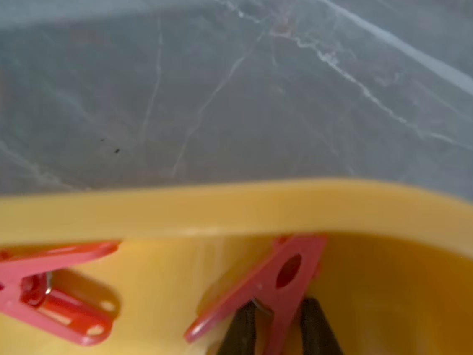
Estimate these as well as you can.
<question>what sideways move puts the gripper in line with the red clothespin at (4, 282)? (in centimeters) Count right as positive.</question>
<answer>-9.0</answer>
